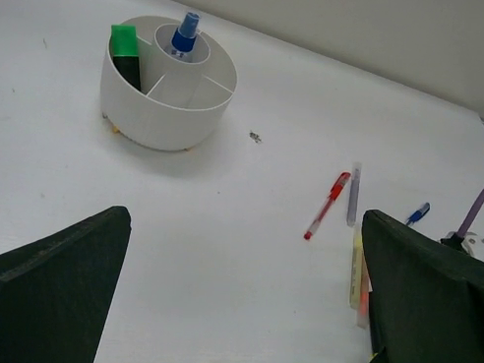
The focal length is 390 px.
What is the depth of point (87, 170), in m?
0.41
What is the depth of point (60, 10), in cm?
52.4
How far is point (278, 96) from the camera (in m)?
0.62
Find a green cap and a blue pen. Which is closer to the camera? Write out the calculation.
Green cap: pixel (122, 32), depth ≈ 40.3 cm
Blue pen: pixel (422, 211), depth ≈ 60.6 cm
Compare the depths: 40.3 < 60.6
Closer: green cap
